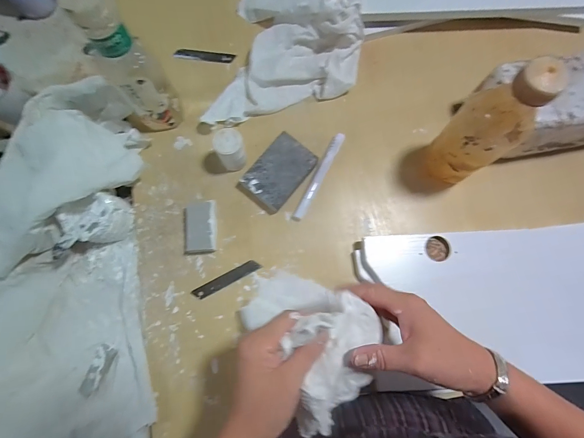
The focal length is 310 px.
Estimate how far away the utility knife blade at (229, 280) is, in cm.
42.9
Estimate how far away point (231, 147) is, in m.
0.42
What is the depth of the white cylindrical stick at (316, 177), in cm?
45.0
